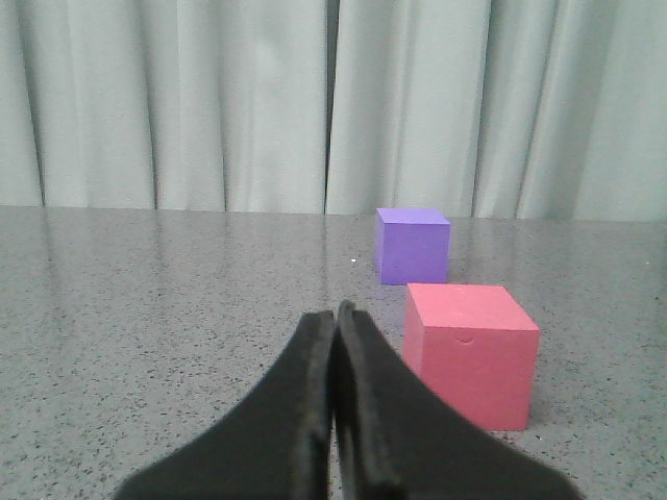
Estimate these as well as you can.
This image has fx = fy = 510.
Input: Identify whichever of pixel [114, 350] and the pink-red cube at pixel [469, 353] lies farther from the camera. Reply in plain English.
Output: Given pixel [114, 350] and the pink-red cube at pixel [469, 353], the farther one from the lens is pixel [114, 350].
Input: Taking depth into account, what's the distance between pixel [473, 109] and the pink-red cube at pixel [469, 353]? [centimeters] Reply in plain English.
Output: The pink-red cube at pixel [469, 353] lies at a distance from pixel [473, 109] of about 49.2 centimeters.
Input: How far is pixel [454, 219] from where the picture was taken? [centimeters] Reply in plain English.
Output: The z-distance from the camera to pixel [454, 219] is 73.7 centimeters.
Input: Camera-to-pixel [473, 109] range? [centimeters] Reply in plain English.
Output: The distance between the lens and pixel [473, 109] is 69.1 centimeters.
